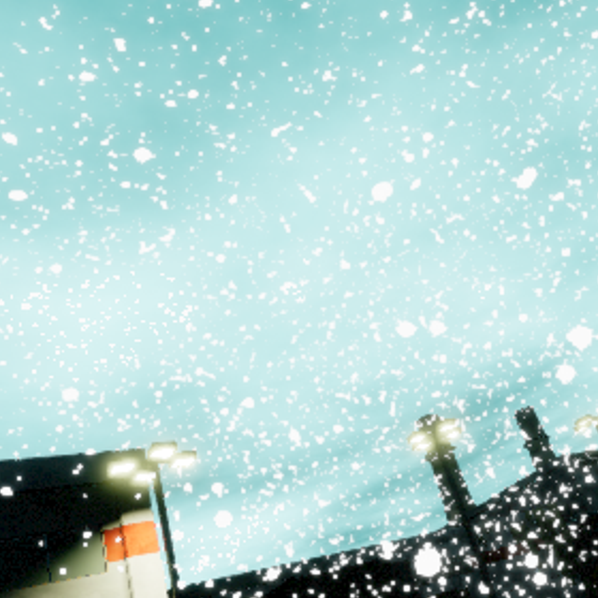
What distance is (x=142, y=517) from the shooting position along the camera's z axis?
2207 centimetres

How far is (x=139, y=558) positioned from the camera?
69.9 ft

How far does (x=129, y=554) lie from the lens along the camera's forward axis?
69.8 ft

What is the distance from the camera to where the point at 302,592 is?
113 ft

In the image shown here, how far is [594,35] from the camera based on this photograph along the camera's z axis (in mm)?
9102

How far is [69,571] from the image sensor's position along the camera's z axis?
20.7m

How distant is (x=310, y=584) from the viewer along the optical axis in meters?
34.8

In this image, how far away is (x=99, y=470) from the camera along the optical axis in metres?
22.4
